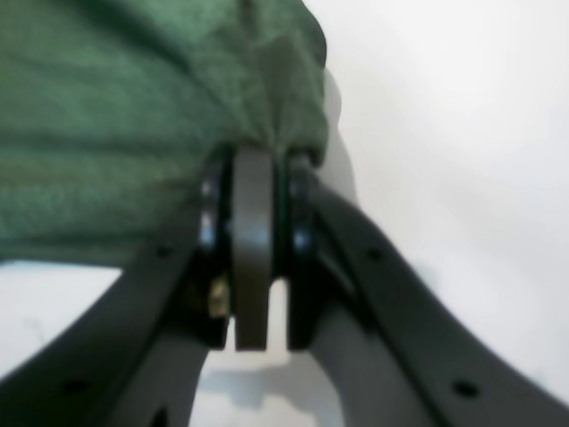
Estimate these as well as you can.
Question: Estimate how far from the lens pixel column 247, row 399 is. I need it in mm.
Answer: 279

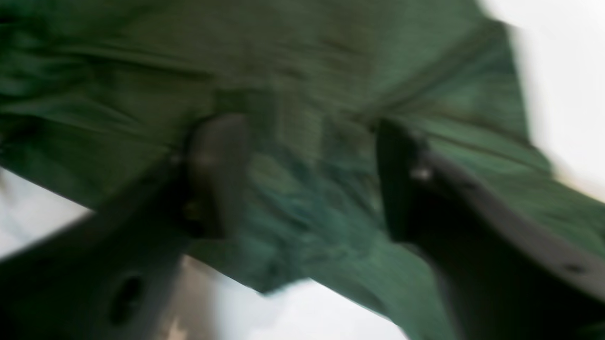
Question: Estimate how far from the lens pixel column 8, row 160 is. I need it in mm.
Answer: 174

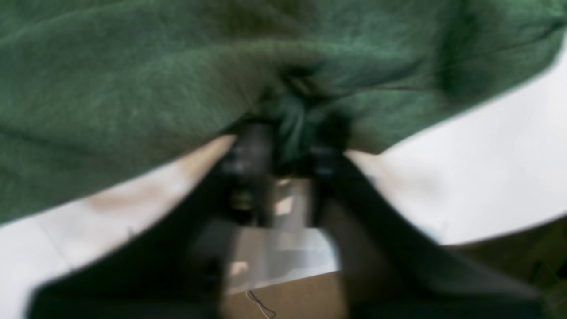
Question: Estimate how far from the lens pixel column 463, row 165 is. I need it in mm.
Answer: 127

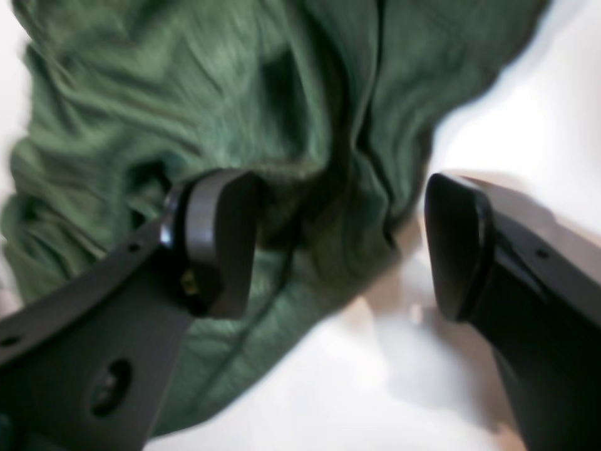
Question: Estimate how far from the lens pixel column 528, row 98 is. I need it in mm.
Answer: 91

